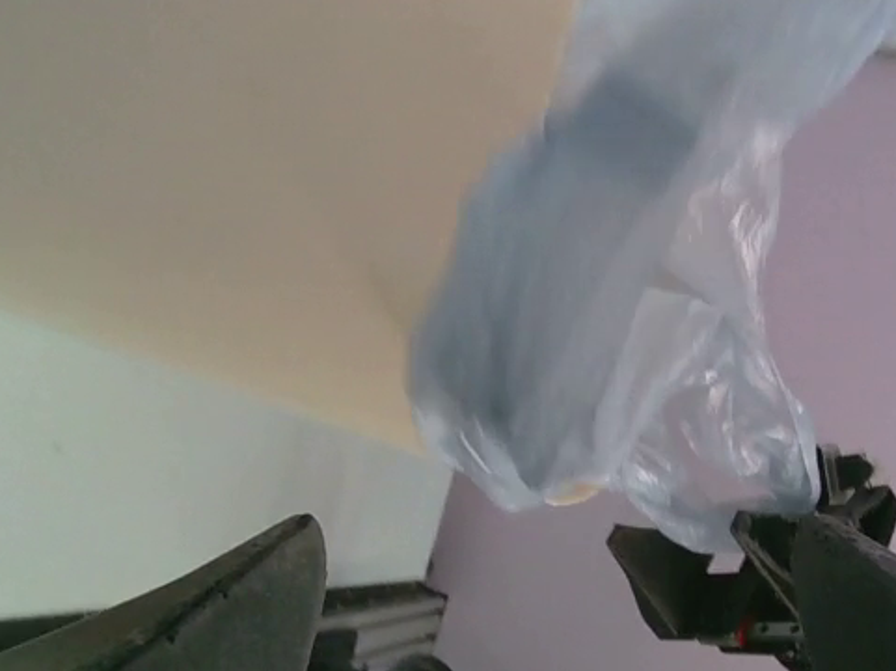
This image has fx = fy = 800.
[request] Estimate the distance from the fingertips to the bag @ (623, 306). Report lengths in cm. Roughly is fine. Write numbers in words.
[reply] Five centimetres.
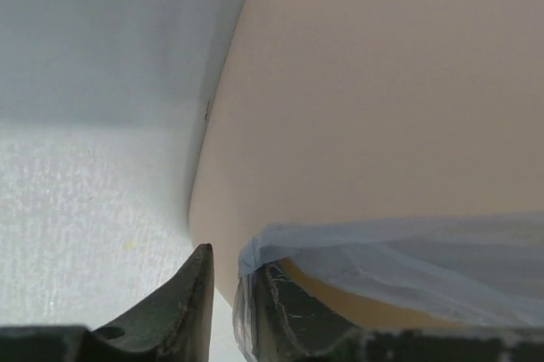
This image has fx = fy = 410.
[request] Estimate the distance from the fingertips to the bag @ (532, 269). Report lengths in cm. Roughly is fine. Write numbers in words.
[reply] Nine centimetres.
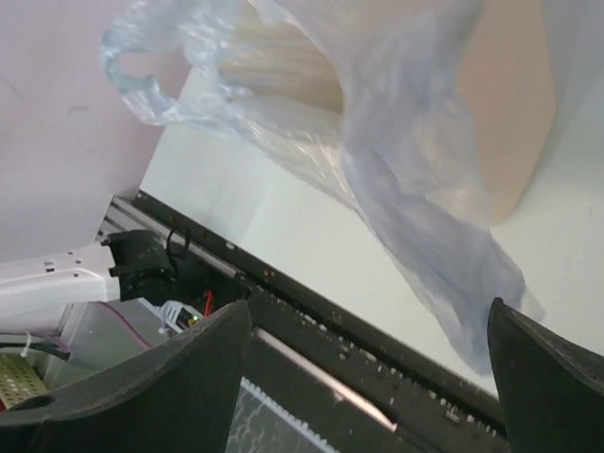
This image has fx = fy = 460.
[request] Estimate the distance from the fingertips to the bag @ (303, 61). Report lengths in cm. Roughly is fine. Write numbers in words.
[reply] Twenty-eight centimetres.
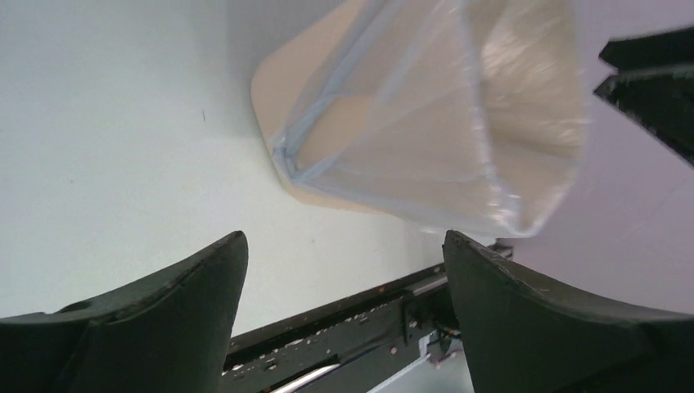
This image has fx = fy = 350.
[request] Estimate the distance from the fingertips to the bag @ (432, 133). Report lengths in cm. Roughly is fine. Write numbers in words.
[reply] Ten centimetres.
